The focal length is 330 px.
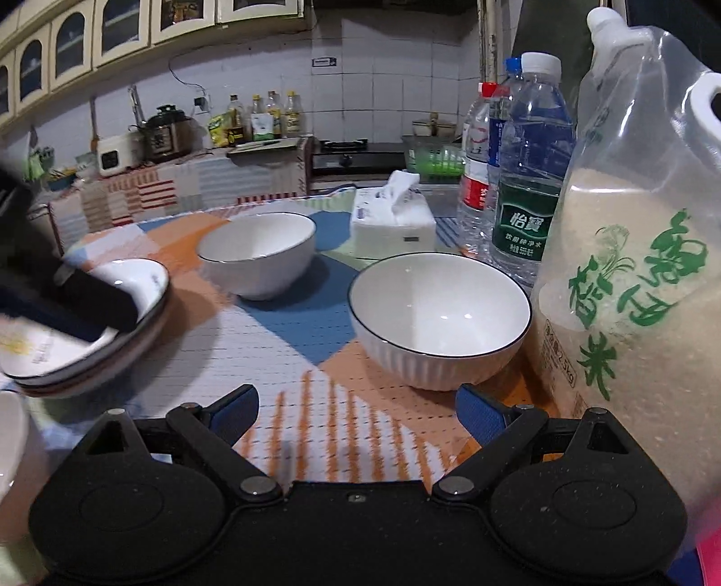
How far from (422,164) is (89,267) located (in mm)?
563

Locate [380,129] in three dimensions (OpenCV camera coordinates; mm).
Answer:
(123, -945, 1540)

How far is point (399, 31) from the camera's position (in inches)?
48.65

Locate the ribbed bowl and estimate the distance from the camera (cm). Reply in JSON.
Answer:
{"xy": [440, 325], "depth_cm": 25.2}

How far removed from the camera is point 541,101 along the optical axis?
0.613 ft

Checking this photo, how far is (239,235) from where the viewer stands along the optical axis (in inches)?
13.84

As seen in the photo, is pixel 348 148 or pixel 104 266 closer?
pixel 104 266

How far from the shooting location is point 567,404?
150mm

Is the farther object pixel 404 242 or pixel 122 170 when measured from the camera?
pixel 122 170

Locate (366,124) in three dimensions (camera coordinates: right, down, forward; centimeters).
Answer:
(5.3, -96.1, 152.3)

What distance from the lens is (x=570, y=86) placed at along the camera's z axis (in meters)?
0.57

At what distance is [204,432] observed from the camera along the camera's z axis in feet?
0.24

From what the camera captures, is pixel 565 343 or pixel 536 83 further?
pixel 536 83

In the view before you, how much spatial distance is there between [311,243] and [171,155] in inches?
58.53

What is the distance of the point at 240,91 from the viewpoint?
53.20 inches

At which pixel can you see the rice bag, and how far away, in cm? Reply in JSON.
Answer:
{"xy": [631, 289], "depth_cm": 10.3}

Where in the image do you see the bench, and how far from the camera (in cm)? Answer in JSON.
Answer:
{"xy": [289, 343], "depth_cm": 27.0}

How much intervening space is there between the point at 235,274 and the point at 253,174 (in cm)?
111.4

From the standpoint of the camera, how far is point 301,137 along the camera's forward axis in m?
1.41

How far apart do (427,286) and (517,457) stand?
20.0cm
